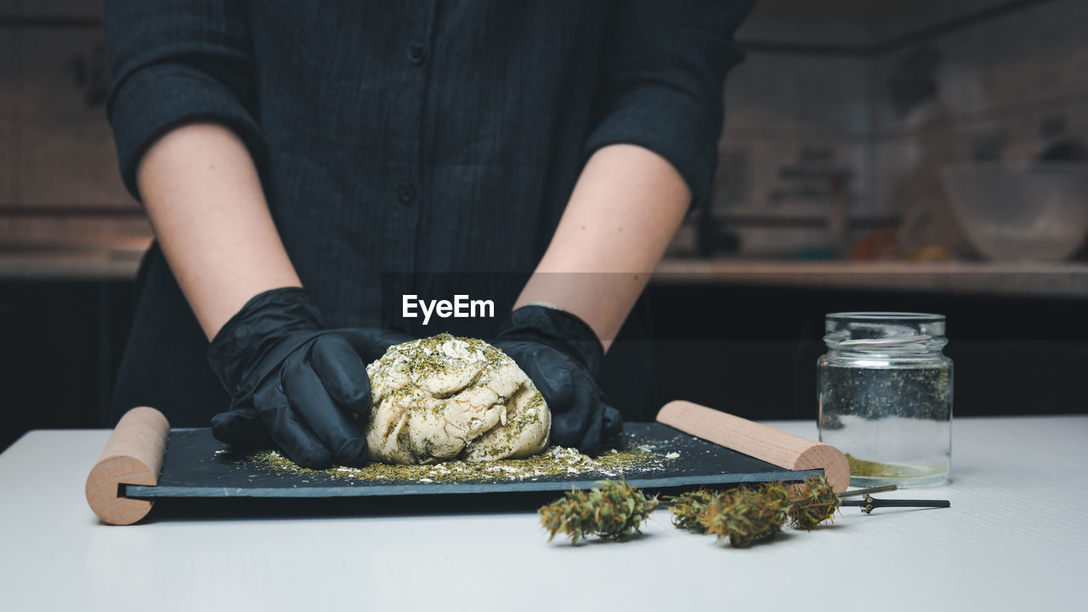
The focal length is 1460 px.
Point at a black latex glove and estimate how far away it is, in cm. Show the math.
Position in the image: (295, 379)
Opposite edges: (238, 312), (365, 461)
Size in pixels = √((365 − 238)² + (461 − 312)²) = 196 px
Real size ≈ 11.2 cm
Distance from the camera = focal length × real size / size in pixels = 1460 × 11.2 / 196 = 83.4 cm
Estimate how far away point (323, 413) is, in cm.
79.5
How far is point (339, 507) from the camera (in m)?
0.75
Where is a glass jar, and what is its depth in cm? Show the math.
Position in the image: (886, 395)
Opposite edges: (871, 313), (902, 484)
Size in pixels = √((902 − 871)² + (484 − 313)²) = 174 px
Real size ≈ 9.5 cm
Distance from the camera = focal length × real size / size in pixels = 1460 × 9.5 / 174 = 79.7 cm
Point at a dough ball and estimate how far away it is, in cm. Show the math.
Position in the image: (451, 403)
Opposite edges: (371, 394), (550, 411)
Size in pixels = √((550 − 371)² + (411 − 394)²) = 180 px
Real size ≈ 10.2 cm
Distance from the camera = focal length × real size / size in pixels = 1460 × 10.2 / 180 = 82.7 cm
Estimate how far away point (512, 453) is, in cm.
83.0
